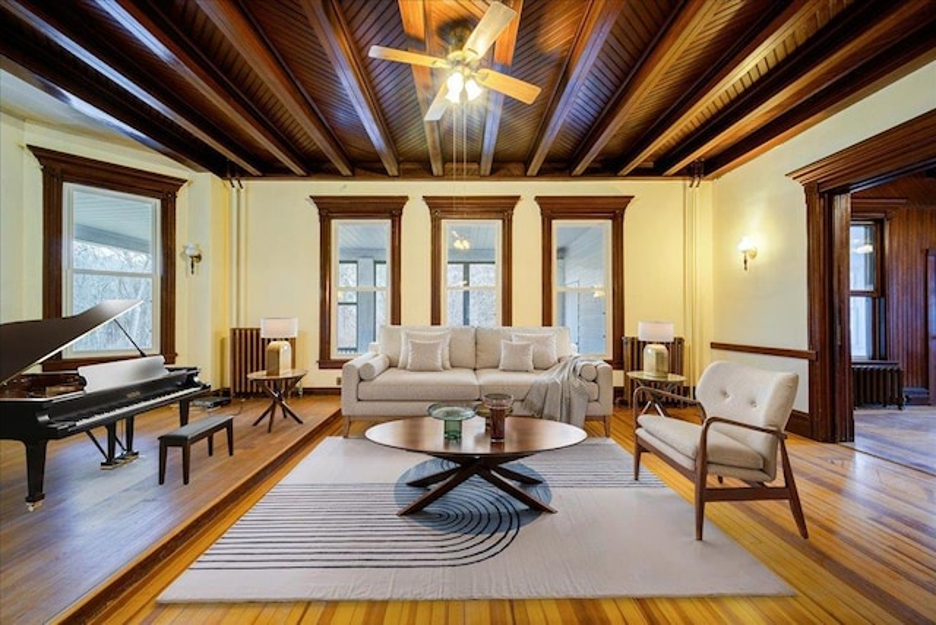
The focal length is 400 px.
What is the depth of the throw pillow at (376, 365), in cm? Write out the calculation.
Edges: (359, 378), (388, 357)
Real size ≈ 34.8 cm
Apparent size = √((388 − 359)² + (378 − 357)²) = 36 px
Distance = focal length × real size / apparent size = 400 × 34.8 / 36 = 386.7 cm
